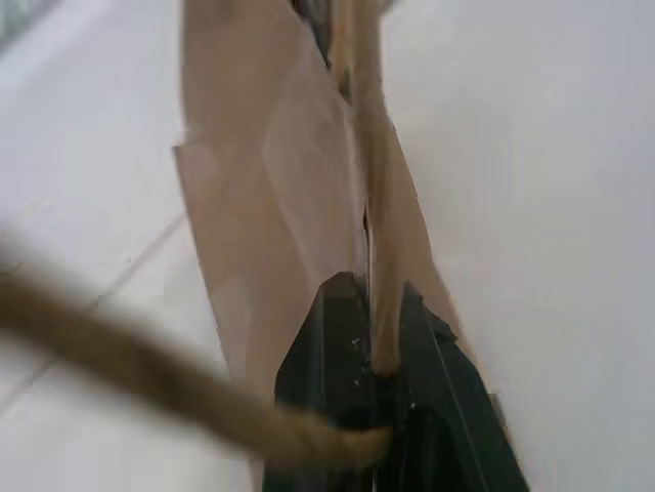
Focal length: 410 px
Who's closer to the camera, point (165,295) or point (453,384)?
point (453,384)
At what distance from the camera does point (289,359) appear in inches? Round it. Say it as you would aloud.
three inches
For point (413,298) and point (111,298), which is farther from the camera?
point (111,298)
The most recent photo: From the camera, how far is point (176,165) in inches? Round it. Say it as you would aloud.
nine inches
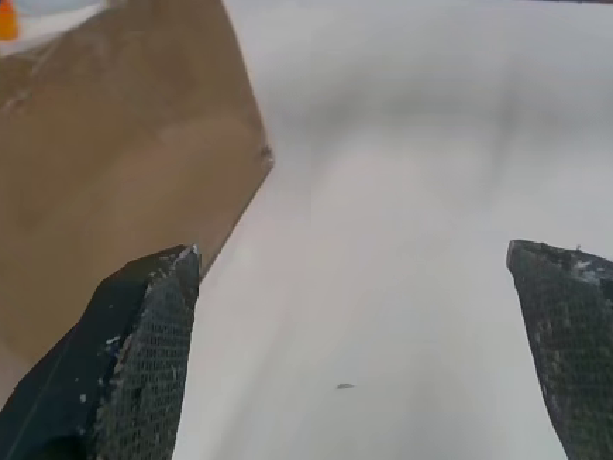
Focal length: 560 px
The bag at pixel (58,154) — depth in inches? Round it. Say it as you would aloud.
nine inches
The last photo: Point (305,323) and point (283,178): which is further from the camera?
point (283,178)
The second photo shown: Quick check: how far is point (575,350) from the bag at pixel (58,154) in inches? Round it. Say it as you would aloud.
eight inches
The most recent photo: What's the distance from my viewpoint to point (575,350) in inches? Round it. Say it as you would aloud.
three inches
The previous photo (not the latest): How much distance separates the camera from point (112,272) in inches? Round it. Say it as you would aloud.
nine inches
